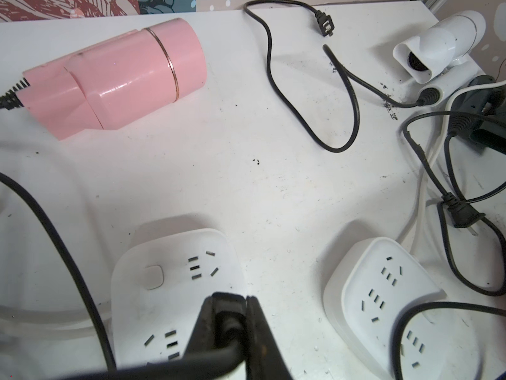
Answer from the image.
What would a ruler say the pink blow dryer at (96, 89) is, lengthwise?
Around 0.151 meters
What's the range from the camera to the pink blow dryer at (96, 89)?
Around 0.179 meters
